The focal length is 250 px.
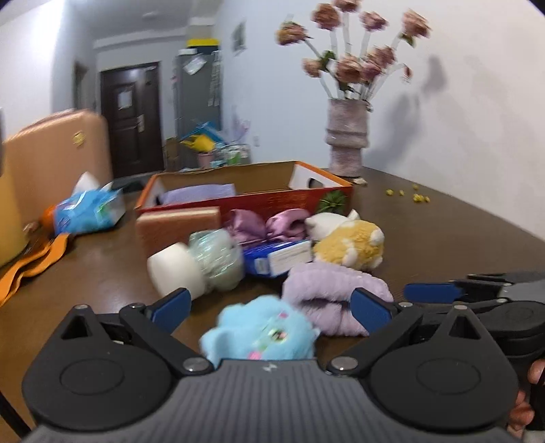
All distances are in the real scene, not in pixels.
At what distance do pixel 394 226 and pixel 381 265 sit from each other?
0.144 m

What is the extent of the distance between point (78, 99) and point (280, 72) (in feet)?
10.356

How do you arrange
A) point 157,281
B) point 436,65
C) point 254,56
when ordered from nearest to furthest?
point 157,281
point 436,65
point 254,56

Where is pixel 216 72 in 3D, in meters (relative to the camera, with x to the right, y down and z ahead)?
(-0.663, -1.870, 2.616)

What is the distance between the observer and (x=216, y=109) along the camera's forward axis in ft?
9.252

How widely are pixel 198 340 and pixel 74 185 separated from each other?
48.1 cm

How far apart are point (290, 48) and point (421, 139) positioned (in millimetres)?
1046

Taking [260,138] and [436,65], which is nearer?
[436,65]

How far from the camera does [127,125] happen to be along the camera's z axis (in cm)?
379.7

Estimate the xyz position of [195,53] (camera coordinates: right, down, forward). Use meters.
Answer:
(-0.912, -2.073, 2.424)

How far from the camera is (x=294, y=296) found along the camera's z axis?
0.206 meters

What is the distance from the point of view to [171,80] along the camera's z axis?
379.5 centimetres

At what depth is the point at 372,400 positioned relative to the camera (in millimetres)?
44

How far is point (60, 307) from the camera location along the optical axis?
211mm

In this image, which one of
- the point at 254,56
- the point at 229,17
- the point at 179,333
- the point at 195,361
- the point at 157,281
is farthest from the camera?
the point at 229,17

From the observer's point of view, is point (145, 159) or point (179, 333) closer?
point (179, 333)

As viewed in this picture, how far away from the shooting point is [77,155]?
417 mm

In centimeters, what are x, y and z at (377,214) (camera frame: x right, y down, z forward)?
(20.5, -2.4, 46.5)

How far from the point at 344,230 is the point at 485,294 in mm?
170

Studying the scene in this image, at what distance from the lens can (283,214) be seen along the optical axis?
326 mm

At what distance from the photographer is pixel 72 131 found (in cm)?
39.3

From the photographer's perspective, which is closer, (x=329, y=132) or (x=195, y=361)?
(x=195, y=361)

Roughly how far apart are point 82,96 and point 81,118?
373.7 cm
